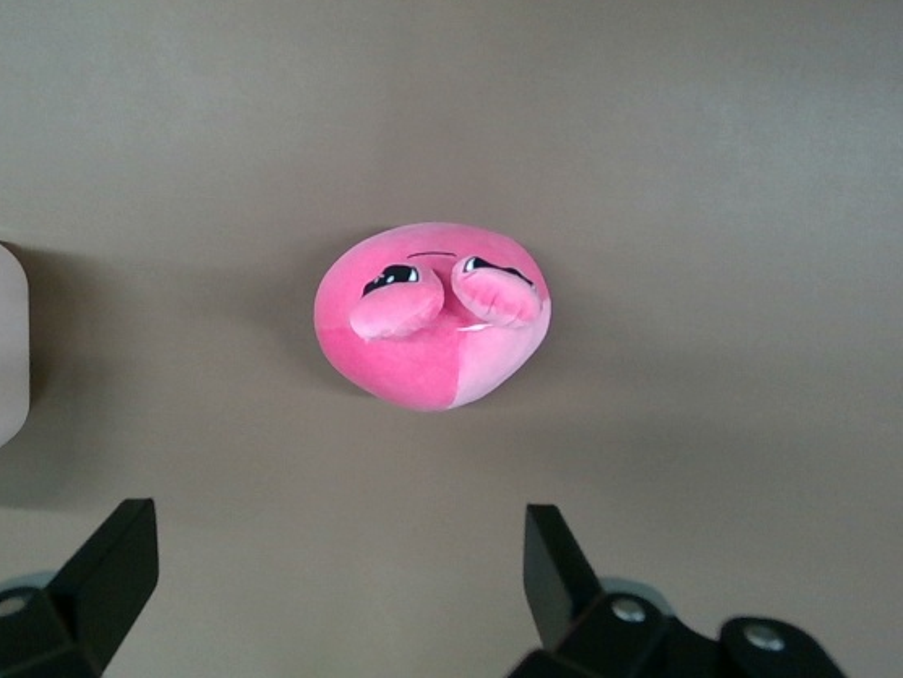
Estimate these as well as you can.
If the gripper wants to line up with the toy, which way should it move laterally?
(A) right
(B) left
A
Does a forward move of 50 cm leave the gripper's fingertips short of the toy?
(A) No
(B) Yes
A
